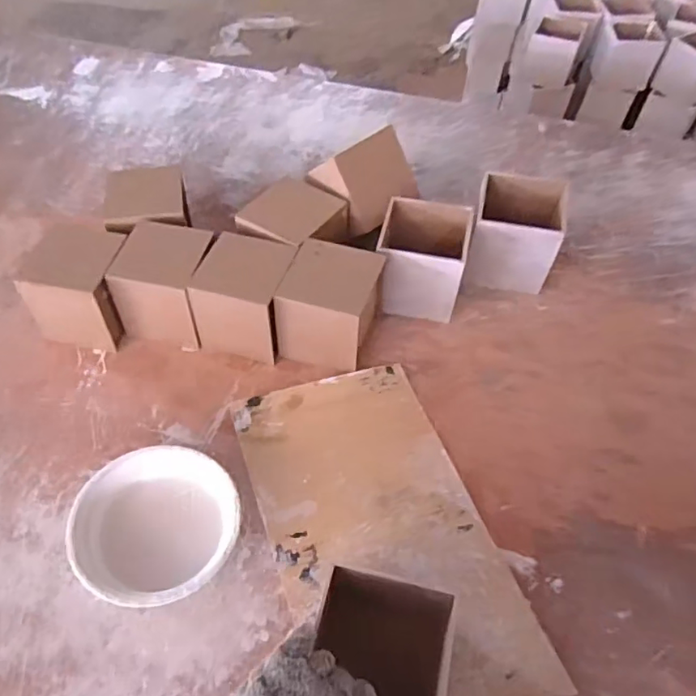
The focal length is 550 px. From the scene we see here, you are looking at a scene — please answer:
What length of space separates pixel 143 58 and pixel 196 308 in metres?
0.830

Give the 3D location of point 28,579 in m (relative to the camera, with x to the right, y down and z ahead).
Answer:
(-0.341, 0.248, 0.531)

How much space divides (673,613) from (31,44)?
1579mm

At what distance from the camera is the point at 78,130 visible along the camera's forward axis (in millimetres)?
1096

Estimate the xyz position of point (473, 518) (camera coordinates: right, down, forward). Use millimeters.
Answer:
(138, 193, 606)

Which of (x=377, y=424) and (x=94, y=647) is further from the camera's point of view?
(x=377, y=424)

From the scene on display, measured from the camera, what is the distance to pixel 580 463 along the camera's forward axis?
25.96 inches

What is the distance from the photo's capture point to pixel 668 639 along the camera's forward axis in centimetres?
53.2

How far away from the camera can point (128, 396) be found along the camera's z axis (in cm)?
69.3

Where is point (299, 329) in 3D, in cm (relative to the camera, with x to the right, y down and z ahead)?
(-6.3, -1.8, 70.5)

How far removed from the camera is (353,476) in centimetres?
62.3

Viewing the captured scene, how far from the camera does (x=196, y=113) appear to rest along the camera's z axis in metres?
1.149

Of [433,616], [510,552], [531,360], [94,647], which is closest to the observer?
[433,616]

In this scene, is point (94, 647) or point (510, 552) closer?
point (94, 647)

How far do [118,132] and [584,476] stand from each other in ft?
3.313

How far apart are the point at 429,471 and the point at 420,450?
0.027 meters

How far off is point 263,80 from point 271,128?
166 millimetres

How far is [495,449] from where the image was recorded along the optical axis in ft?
2.176

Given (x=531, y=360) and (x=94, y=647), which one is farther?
(x=531, y=360)

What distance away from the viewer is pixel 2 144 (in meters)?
1.072

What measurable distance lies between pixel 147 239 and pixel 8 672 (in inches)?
20.70

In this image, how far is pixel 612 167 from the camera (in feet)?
3.464

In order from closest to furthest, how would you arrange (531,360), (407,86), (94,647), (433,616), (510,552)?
(433,616)
(94,647)
(510,552)
(531,360)
(407,86)
